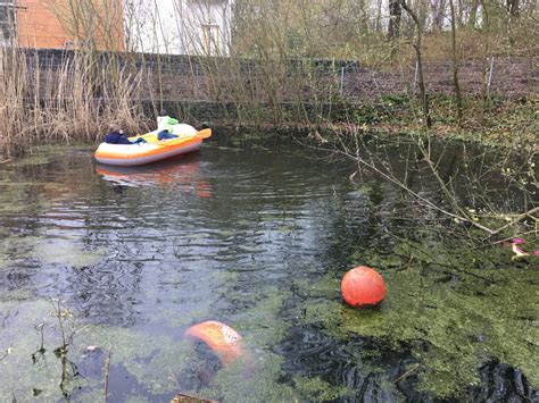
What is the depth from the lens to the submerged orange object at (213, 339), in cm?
336.3
